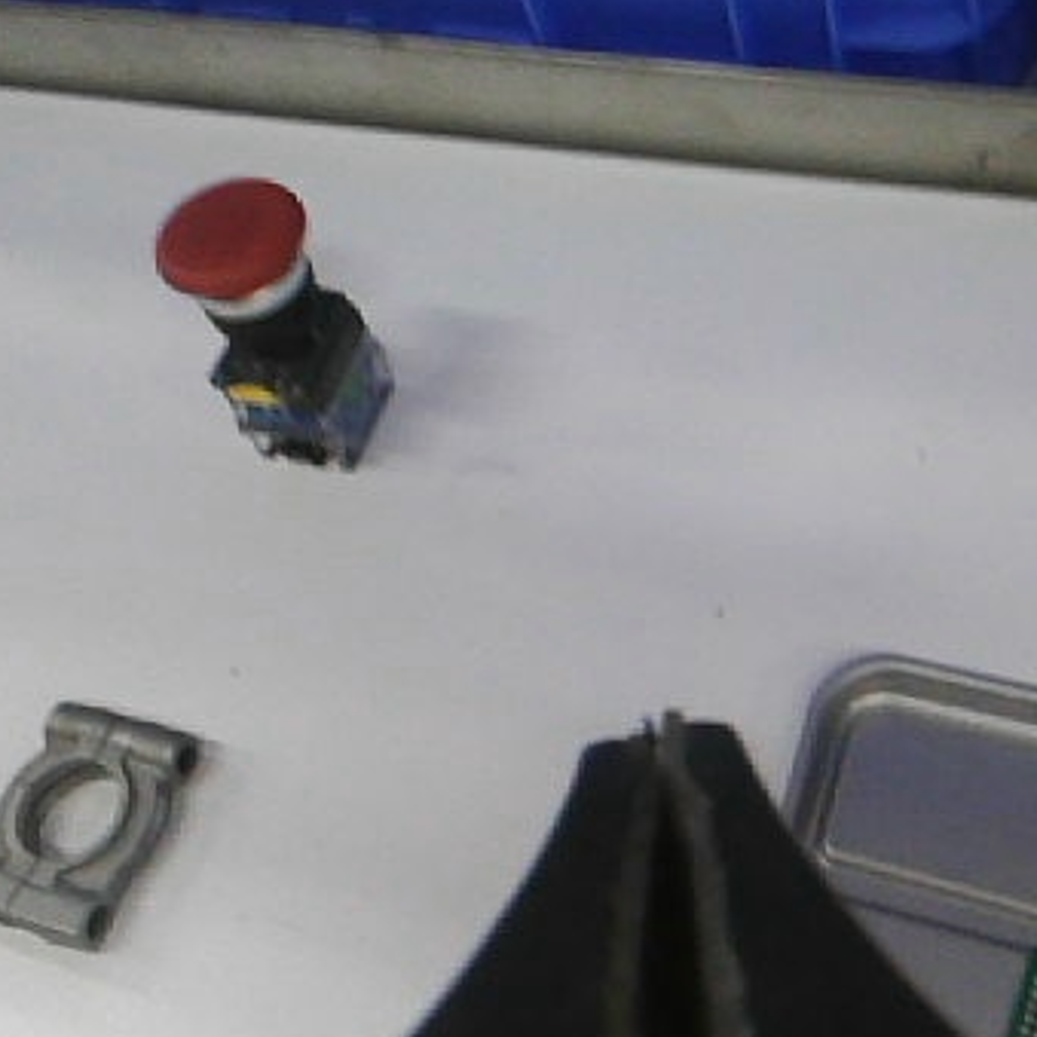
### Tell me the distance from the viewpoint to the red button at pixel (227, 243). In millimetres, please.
370

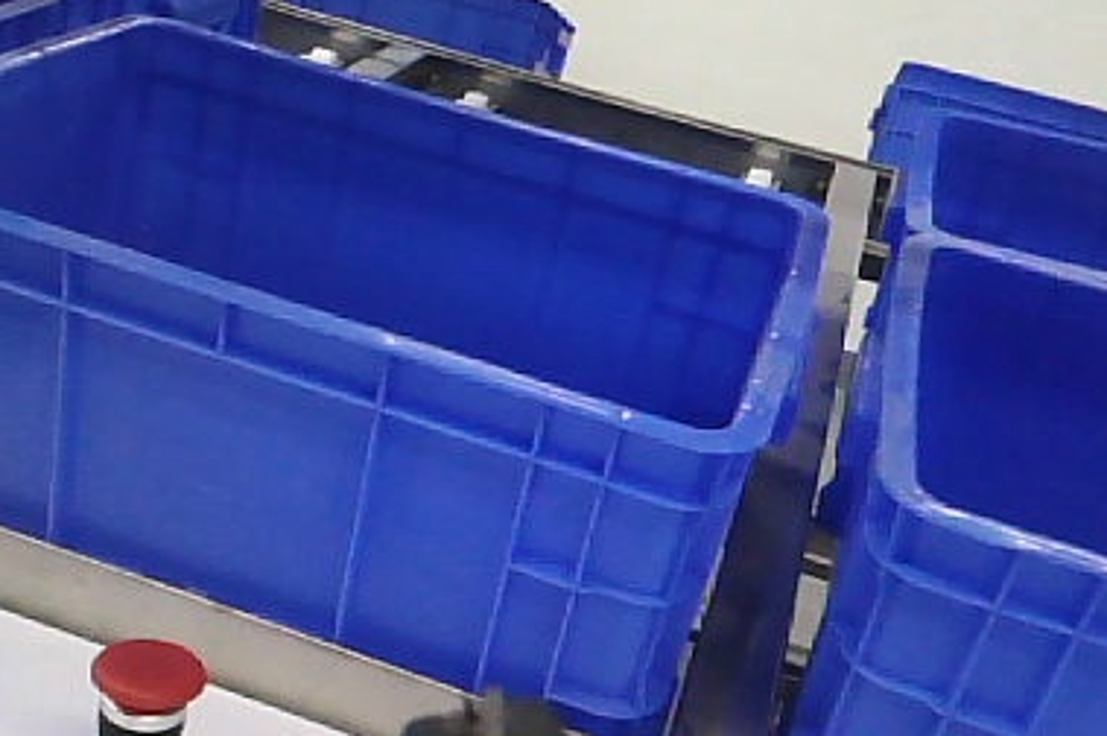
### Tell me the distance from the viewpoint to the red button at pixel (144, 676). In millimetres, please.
486

